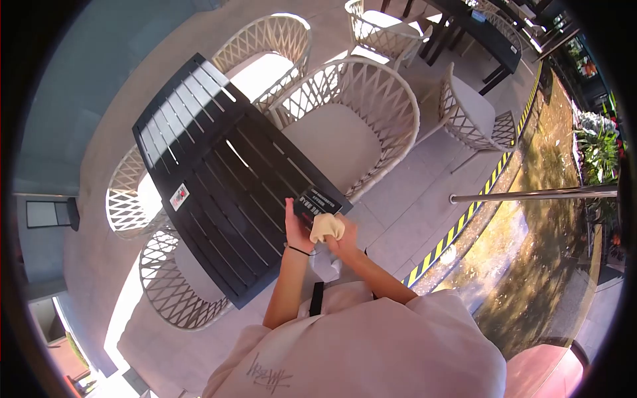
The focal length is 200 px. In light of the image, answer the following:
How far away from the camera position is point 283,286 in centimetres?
43.6

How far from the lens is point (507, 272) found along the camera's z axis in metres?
2.688

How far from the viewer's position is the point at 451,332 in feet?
0.661

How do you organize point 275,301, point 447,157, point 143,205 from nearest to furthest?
point 275,301 → point 143,205 → point 447,157

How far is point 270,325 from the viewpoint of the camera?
0.381 meters

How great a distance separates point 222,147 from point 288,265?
608 mm

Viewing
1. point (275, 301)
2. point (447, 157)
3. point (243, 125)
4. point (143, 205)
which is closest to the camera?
point (275, 301)

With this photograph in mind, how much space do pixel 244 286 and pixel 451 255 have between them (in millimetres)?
1696

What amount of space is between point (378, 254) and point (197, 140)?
4.521ft

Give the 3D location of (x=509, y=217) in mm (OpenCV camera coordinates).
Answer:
(2031, 143, 1511)

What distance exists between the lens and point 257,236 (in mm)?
748

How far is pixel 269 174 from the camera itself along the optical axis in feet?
2.489

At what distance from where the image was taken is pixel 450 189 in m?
1.456

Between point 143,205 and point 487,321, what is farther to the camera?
point 487,321

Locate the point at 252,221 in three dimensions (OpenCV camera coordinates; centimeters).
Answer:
(-27.1, 6.5, 74.6)

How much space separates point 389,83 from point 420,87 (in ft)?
3.360

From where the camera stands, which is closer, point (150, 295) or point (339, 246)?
point (339, 246)

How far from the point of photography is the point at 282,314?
0.402 m

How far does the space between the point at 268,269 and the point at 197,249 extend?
346 millimetres

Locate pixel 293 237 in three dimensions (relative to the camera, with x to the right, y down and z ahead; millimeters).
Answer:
(-72, 77, 476)

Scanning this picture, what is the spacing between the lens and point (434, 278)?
1520 millimetres

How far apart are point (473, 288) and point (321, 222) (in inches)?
77.67

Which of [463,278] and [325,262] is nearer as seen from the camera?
[325,262]
